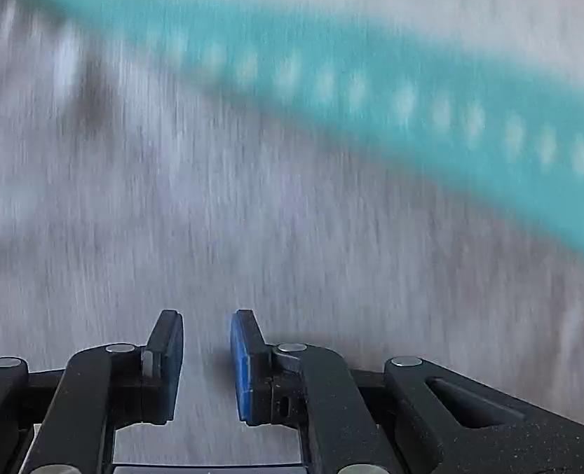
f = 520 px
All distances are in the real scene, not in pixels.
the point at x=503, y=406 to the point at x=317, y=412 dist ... 31 mm
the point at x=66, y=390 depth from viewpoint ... 77 mm
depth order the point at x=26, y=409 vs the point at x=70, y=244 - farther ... the point at x=70, y=244
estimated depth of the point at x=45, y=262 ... 224 mm
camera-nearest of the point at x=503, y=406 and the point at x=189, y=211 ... the point at x=503, y=406
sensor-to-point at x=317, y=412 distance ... 76 mm
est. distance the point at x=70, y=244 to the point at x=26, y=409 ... 161 mm
